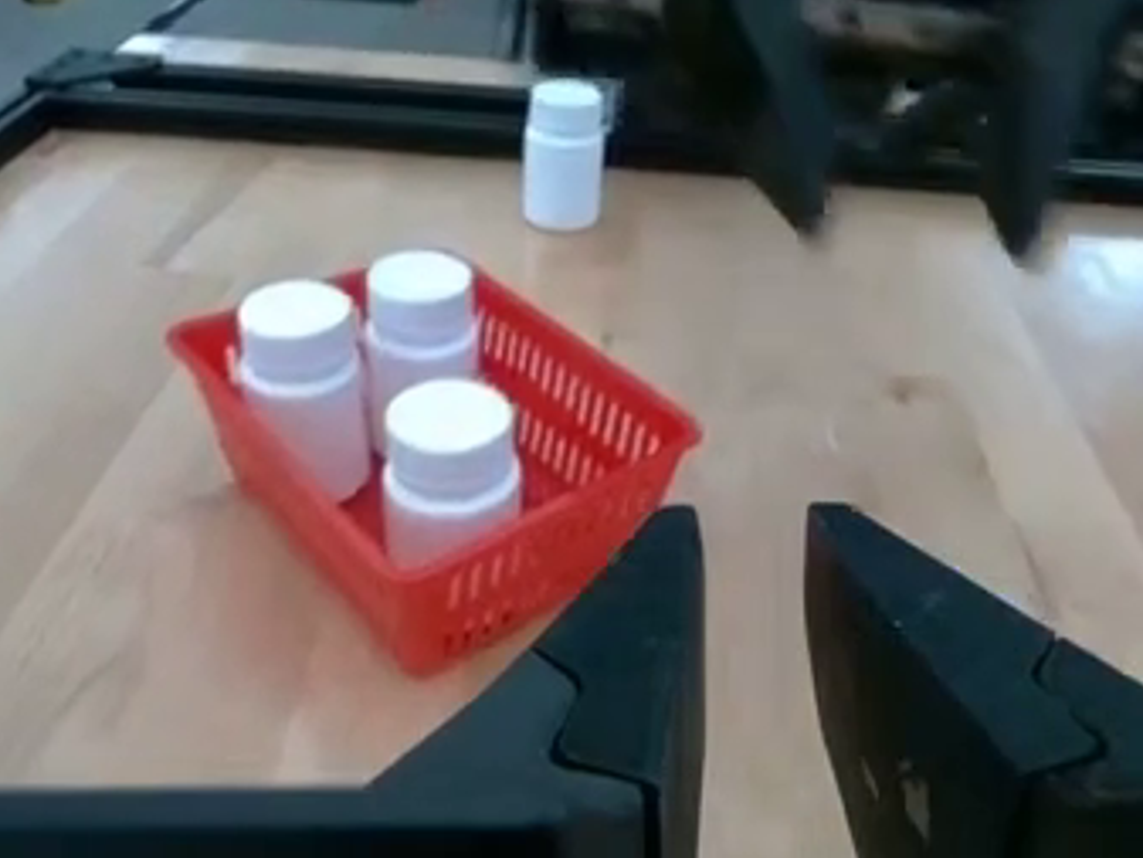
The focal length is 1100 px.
Q1. left or right: which way does the smooth round cap at (418, 283) go to reach the red basket at (608, 435)? Answer in JSON.
A1. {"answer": "right"}

Q2. To drag the pill bottle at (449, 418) across to the smooth round cap at (418, 283), does it go up or down in the image? Answer in JSON.
A2. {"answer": "up"}

Q3. Looking at the frame, which way is the red basket at (608, 435) from the smooth round cap at (418, 283), up or down? Answer in JSON.
A3. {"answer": "down"}

Q4. If the fingers spread to 3 inches, is the pill bottle narrow enough for them? Answer in JSON.
A4. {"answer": true}

